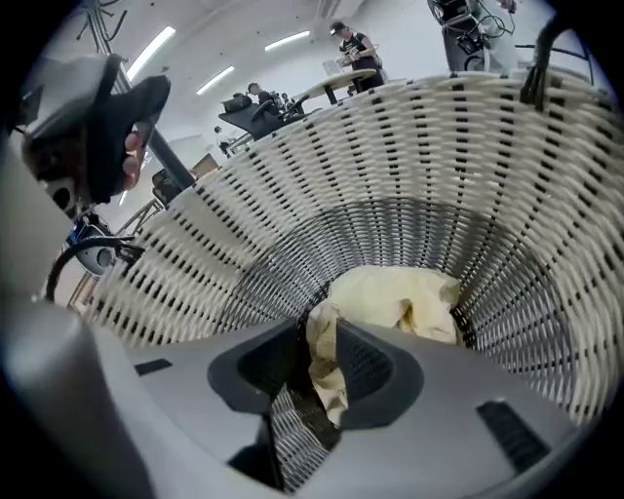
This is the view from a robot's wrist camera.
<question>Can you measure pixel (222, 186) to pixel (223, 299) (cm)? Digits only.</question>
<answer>14.7</answer>
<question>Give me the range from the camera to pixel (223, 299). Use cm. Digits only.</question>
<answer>17.3</answer>
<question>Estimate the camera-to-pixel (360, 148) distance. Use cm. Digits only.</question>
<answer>15.0</answer>
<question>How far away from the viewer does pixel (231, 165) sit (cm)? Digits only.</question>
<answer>15.4</answer>
